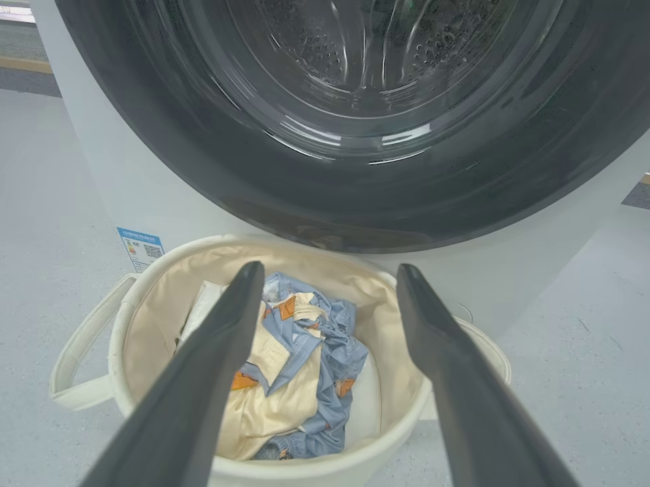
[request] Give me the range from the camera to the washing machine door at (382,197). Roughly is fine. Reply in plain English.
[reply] From the look of it, the washing machine door at (382,197) is 324 millimetres from the camera.
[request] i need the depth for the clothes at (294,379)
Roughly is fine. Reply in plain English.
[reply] The distance from the camera to the clothes at (294,379) is 316 millimetres.
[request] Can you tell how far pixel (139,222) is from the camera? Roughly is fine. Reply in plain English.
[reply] In camera coordinates, pixel (139,222) has a depth of 462 millimetres.
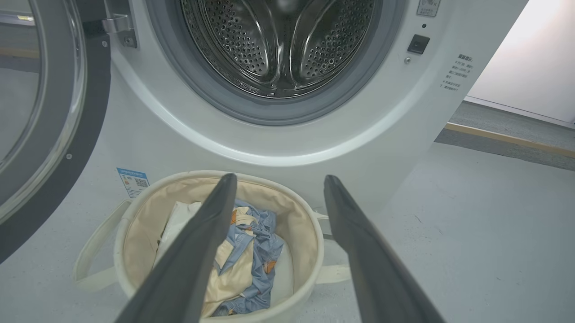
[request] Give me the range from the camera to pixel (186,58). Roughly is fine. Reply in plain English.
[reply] From the look of it, pixel (186,58) is 326 millimetres from the camera.
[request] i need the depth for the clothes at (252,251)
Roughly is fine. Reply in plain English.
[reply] The distance from the camera to the clothes at (252,251) is 332 millimetres.
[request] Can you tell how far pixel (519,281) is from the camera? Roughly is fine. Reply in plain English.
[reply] In camera coordinates, pixel (519,281) has a depth of 575 millimetres.
